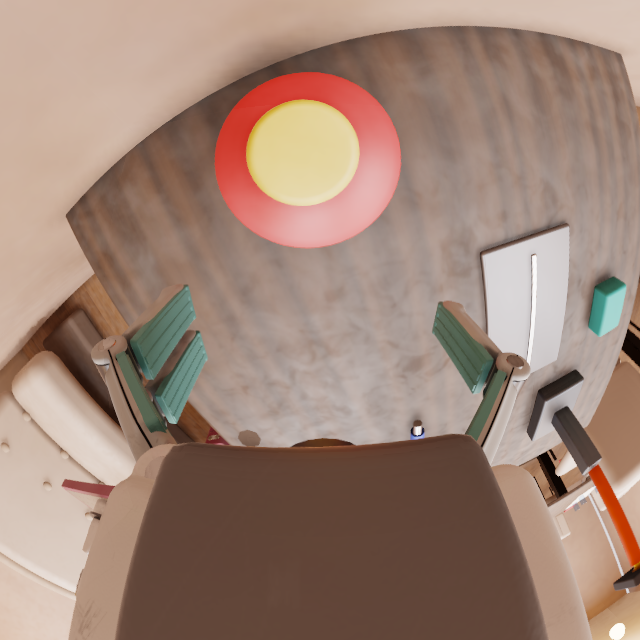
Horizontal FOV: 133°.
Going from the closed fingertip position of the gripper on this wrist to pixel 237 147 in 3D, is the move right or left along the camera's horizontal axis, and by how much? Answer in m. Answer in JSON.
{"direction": "left", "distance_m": 0.044}

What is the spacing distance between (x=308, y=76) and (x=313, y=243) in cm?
10.1

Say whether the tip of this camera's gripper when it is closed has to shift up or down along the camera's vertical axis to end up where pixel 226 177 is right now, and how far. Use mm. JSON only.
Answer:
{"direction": "up", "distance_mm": 81}

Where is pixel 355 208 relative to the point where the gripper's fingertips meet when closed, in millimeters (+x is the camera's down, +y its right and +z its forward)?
(-63, 22, 14)

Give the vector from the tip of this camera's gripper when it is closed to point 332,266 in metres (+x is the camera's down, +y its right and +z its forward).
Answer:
(-0.050, 0.013, 0.122)

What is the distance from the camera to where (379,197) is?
0.474ft

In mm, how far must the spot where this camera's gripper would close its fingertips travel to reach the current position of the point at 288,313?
150

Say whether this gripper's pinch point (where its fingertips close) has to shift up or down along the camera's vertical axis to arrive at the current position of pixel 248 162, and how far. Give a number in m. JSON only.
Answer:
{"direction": "up", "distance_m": 0.060}

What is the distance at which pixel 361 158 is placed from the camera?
0.13m

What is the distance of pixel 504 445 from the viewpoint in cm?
44.2

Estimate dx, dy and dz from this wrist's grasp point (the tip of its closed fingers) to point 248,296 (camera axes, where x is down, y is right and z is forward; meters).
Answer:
(-0.023, -0.070, 0.136)

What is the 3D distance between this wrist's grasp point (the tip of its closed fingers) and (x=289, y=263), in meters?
0.13

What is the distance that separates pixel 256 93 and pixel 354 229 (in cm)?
10.0

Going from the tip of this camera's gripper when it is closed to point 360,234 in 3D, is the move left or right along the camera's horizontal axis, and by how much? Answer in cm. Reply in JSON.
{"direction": "right", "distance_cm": 3.8}

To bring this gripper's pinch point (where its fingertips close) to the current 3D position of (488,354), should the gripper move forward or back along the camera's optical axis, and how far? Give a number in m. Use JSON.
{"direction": "back", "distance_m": 0.042}

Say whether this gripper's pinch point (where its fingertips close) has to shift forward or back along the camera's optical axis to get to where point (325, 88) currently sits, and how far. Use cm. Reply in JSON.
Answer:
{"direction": "back", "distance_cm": 2.1}

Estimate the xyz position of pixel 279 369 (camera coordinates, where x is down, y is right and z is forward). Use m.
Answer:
(0.058, -0.047, 0.317)

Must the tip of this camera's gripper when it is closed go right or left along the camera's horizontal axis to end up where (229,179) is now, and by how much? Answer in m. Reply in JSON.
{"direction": "left", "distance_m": 0.050}

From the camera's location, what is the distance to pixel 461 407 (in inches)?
14.34

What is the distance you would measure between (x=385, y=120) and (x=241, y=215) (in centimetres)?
10.0
